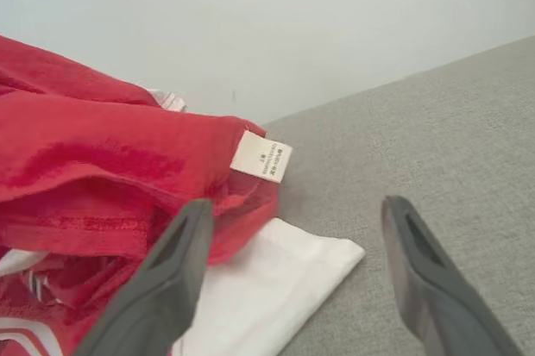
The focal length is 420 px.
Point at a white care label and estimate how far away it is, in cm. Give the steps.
Location: (261, 159)
Endpoints: (236, 148), (286, 166)
Apparent size = √((286 - 236)² + (166 - 148)²) = 53 px
True size ≈ 3.2 cm
Distance from the camera = focal length × true size / apparent size = 420 × 3.2 / 53 = 25.4 cm
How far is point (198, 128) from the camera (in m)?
0.24
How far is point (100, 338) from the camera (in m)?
0.07
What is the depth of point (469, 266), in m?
0.21
